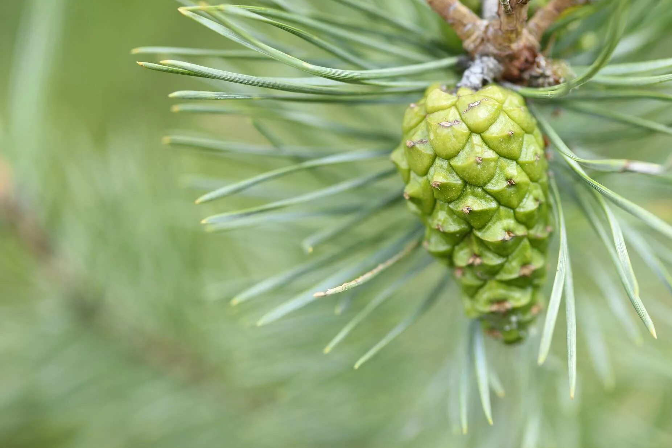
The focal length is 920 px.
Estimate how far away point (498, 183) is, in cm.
14.1
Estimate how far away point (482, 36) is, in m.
0.149
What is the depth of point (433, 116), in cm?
14.1
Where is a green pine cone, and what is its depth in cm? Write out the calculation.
Position in the image: (481, 197)
Edge pixels: (451, 91), (518, 340)
Size in the image = √((518 - 451)² + (340 - 91)²) = 258 px
Real size ≈ 4.0 cm
Distance = focal length · real size / size in the image = 920 · 4.0 / 258 = 14.3 cm
